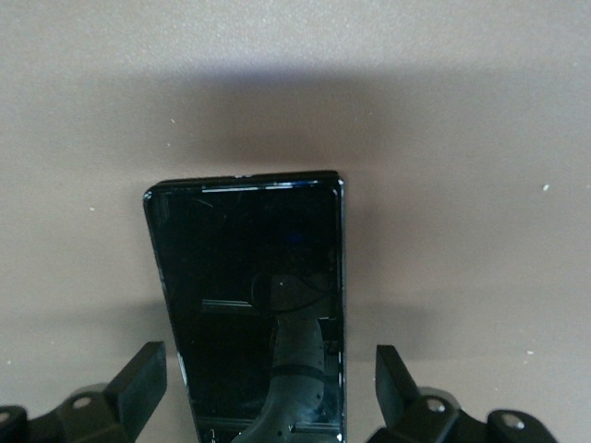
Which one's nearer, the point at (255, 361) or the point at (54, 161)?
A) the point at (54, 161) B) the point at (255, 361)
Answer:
A
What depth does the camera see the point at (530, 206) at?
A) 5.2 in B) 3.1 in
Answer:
A
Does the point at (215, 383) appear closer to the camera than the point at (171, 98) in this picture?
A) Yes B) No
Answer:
B
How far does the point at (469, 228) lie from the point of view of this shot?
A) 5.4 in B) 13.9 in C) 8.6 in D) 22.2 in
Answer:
A
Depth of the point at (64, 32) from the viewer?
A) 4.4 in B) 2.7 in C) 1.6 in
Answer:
A
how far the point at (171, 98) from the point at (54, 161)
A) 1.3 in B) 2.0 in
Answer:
B
